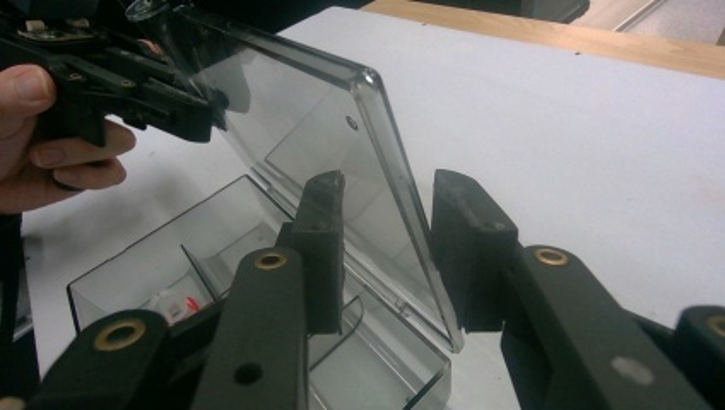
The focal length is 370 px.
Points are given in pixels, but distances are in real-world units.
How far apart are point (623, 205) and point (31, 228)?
46.4 centimetres

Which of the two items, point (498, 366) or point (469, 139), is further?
point (469, 139)

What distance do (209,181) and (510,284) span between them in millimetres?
305

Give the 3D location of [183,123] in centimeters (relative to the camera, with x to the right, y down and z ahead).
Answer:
(-9.9, -4.5, 20.7)

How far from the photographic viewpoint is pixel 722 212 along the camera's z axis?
21.4cm

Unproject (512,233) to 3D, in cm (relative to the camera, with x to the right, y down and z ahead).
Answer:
(3.0, 0.6, 7.4)

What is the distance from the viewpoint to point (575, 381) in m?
0.049

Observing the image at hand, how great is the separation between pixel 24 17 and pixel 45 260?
0.591 feet

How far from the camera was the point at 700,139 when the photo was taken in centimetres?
25.7

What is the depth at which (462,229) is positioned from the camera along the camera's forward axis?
0.261 ft

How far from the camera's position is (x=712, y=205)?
0.717ft

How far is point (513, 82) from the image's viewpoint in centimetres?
35.0

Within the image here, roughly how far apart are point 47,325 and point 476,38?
0.476m

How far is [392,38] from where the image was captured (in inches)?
18.68

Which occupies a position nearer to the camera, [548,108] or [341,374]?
[341,374]

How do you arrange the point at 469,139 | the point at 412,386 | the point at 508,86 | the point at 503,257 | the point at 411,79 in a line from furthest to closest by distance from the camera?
the point at 411,79, the point at 508,86, the point at 469,139, the point at 412,386, the point at 503,257

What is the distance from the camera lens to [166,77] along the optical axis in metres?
0.236
